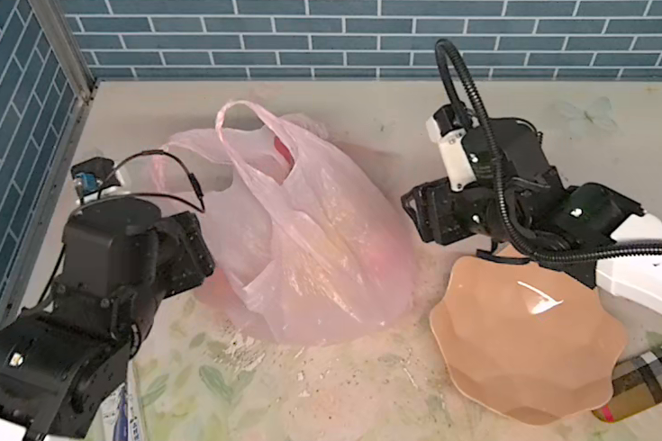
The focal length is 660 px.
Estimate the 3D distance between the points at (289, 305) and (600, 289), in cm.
39.9
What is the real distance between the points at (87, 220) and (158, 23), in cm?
75.2
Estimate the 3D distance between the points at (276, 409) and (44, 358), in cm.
46.5
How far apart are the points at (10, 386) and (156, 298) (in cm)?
14.0
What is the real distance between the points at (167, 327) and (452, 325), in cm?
39.6
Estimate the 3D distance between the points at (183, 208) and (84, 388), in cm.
61.6
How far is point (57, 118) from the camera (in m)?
1.186
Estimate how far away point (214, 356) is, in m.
0.903
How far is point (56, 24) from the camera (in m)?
1.136
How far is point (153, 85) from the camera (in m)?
1.249
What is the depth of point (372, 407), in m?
0.863
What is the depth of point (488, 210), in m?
0.664
